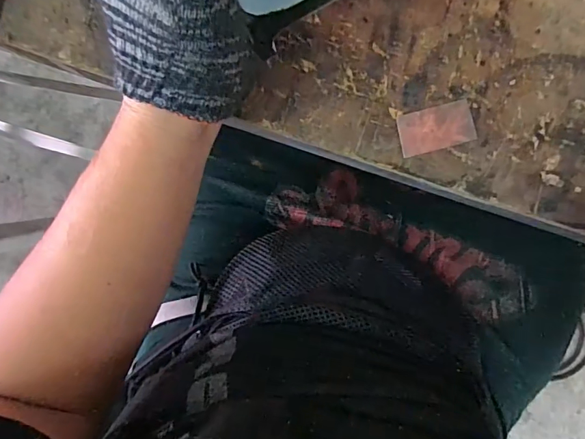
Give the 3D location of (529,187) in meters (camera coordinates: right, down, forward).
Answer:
(0.146, -0.020, 0.271)

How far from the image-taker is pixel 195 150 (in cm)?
24.4

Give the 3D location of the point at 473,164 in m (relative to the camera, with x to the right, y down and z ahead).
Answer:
(0.112, -0.034, 0.270)

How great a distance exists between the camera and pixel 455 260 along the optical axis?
466 mm

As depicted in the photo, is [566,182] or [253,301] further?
[253,301]

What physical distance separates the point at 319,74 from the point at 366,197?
0.227 m

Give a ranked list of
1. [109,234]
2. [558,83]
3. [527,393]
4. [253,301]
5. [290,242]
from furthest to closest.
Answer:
[527,393] → [290,242] → [253,301] → [558,83] → [109,234]

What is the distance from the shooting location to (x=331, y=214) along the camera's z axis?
451 mm

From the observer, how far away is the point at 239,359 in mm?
313

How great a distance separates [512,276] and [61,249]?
430 millimetres

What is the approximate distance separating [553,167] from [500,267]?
0.746ft

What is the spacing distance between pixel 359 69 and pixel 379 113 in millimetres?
29

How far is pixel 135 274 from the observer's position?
0.258 metres

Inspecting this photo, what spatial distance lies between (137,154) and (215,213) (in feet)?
0.702

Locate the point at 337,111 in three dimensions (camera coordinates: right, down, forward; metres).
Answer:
(0.027, -0.067, 0.271)

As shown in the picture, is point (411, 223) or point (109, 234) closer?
point (109, 234)

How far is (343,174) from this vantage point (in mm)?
483

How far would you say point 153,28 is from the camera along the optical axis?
0.184 m

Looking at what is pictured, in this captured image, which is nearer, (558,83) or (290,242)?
(558,83)

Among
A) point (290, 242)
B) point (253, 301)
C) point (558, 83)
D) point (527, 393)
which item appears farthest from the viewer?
point (527, 393)

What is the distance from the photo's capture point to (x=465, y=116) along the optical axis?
0.268 metres

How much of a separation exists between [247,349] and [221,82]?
0.634 feet

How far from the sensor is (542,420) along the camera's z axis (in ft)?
3.578
